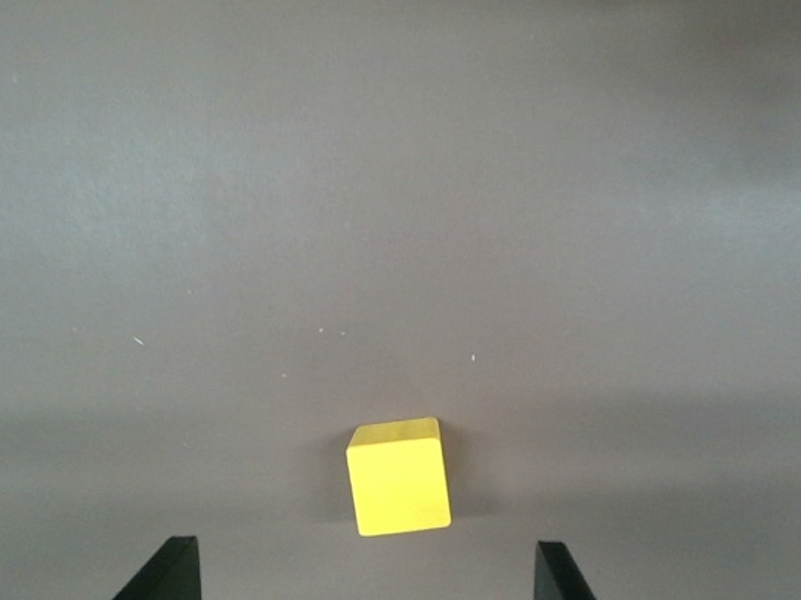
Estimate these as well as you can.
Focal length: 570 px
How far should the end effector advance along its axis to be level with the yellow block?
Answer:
The yellow block: 130 mm.
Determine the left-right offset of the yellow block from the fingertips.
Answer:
4 mm to the right, roughly.
